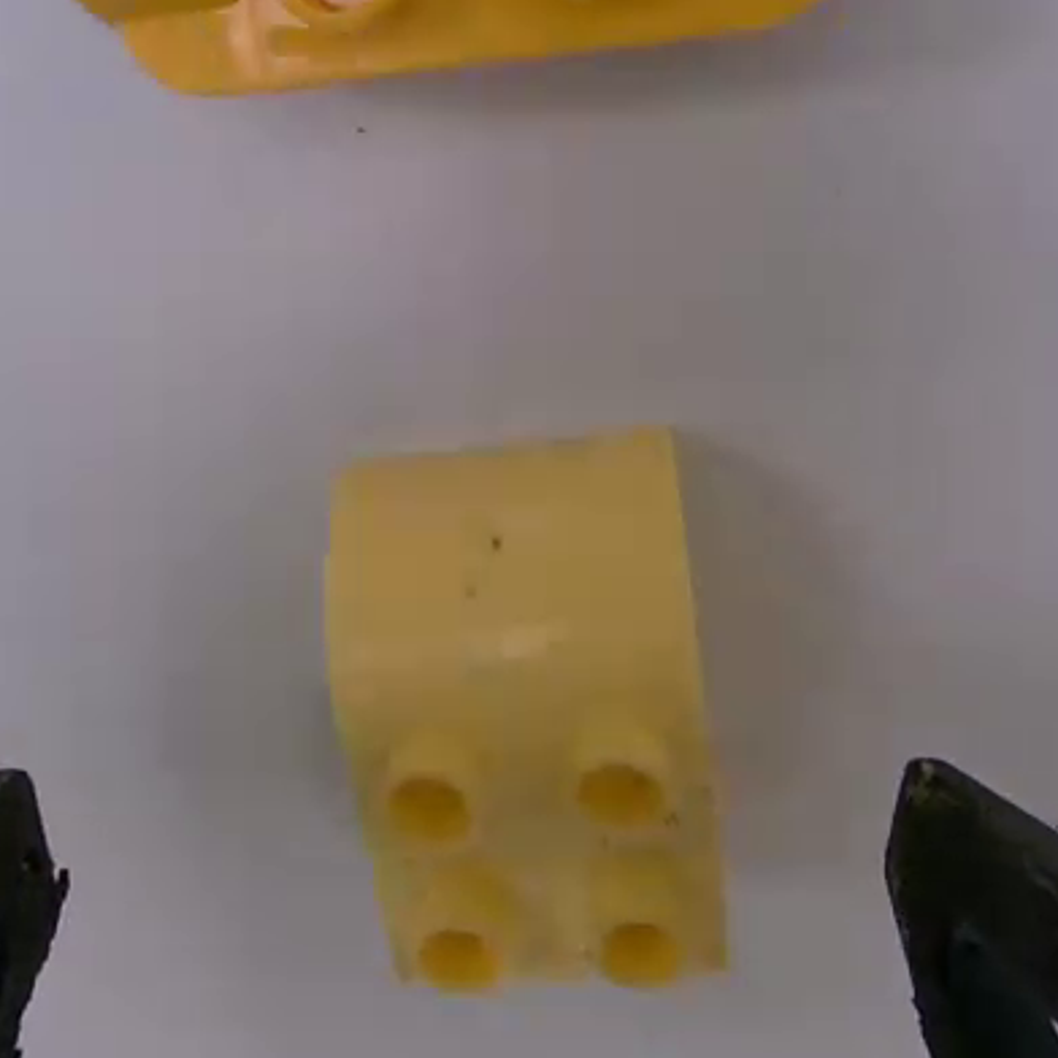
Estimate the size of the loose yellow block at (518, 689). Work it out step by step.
True size ≈ 4.5 cm
Edges: (492, 451), (551, 981)
Apparent size = √((551 − 492)² + (981 − 451)²) = 533 px
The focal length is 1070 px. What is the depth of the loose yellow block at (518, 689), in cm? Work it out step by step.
Depth = focal length × true size ÷ apparent size = 1070 × 4.5 ÷ 533 = 9.0 cm
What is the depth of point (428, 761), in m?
0.08
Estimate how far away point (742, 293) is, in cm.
9.4
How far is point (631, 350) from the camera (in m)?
0.10
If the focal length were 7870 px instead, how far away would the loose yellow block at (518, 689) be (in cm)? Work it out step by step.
Depth = focal length × true size ÷ apparent size = 7870 × 4.5 ÷ 533 = 66.4 cm
